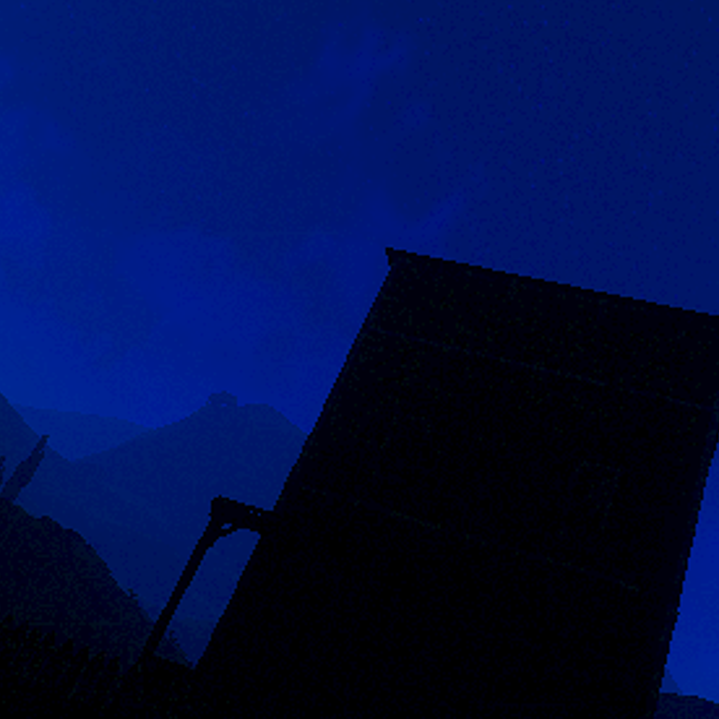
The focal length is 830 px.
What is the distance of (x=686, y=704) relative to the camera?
37685mm

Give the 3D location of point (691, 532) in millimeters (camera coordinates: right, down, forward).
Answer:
(6322, 3262, 15026)

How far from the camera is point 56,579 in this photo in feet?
106

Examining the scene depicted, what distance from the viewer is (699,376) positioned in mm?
16641

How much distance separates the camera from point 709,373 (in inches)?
655

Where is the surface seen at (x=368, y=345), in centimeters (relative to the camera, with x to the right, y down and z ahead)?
(35, -33, 1902)

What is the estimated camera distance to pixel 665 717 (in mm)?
37519

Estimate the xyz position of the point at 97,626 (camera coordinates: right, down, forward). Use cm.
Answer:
(-906, 955, 3142)

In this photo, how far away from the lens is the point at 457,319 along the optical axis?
18846 mm

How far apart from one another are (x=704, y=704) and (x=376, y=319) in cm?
3022

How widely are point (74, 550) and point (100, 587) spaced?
2.24 m

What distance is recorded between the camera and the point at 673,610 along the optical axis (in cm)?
1439

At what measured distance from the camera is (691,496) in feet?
50.5

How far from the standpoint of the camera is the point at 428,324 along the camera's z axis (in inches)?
745
